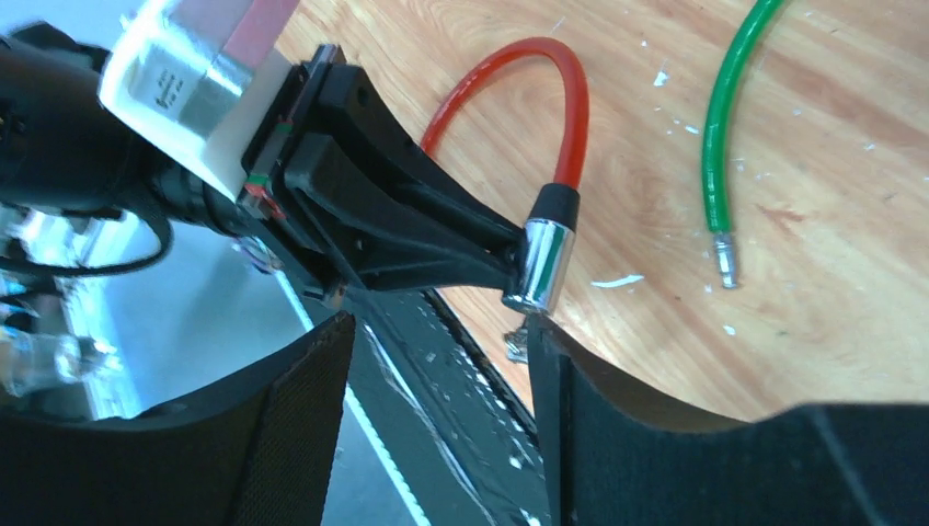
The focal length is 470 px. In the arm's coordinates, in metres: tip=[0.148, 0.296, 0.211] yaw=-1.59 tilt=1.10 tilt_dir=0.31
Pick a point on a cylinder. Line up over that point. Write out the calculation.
Cylinder: at (545, 263)
Spot straight below the gripper: (611, 324)
Offset right in the image ~ 0.007 m (measured in the arm's xy plane; from this camera angle, the point appears left of the landing spot)
Offset up in the image ~ 0.026 m
Image right, in the arm's axes = (cos(yaw), sin(yaw)) = (cos(-1.59), sin(-1.59)) = (-0.019, -1.000)
Image up, in the arm's axes = (-sin(yaw), cos(yaw)) = (1.000, -0.019)
Move = offset right * image right + offset up * image up = 0.007 * (-0.019, -1.000) + 0.026 * (1.000, -0.019) = (0.026, -0.007) m
Target = tip + move = (0.148, 0.296) + (0.026, -0.007) = (0.174, 0.289) m
Distance to move = sqrt(0.026**2 + (-0.007)**2) = 0.027 m
Already lined up (within 0.02 m)? 0.027 >= 0.02, so no
